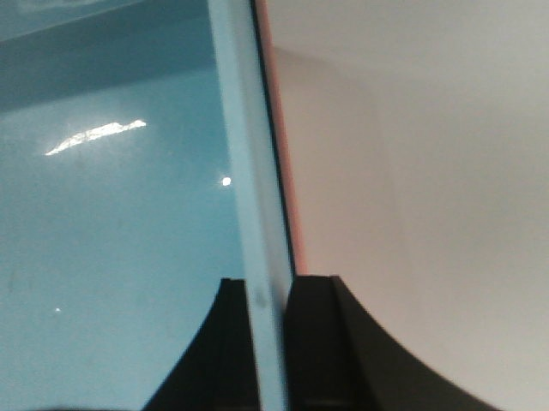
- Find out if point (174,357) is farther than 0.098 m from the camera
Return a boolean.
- true
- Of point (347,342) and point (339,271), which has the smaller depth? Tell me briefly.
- Between point (347,342) and point (339,271), the one that comes first in depth is point (347,342).
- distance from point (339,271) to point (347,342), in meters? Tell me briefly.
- distance from point (339,271) to point (347,342) is roughly 0.152 m
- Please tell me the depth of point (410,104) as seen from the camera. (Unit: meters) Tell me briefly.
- From the viewpoint of this photo, point (410,104) is 0.229 m away.
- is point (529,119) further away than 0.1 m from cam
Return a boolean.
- true
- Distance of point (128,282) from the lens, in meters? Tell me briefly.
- Relative to the camera, point (128,282) sits at a depth of 0.206 m.
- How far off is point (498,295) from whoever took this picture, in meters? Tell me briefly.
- Measured from the camera, point (498,295) is 0.217 m away.
